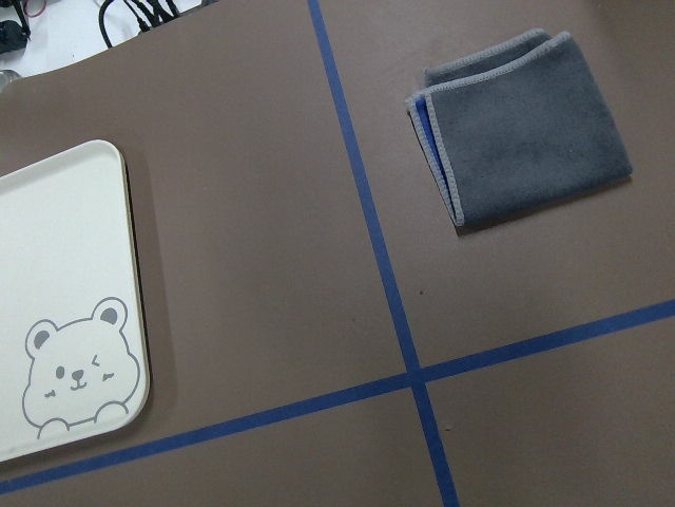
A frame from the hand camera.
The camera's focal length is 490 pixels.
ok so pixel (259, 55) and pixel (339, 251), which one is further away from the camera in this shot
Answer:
pixel (259, 55)
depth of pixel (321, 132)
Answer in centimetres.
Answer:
41.5 centimeters
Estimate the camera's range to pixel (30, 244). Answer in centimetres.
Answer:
46.2 centimeters
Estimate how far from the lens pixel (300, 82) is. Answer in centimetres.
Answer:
43.4 centimeters
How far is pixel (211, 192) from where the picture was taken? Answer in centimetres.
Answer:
42.7 centimeters
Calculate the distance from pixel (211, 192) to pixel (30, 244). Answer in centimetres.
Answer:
19.1 centimeters
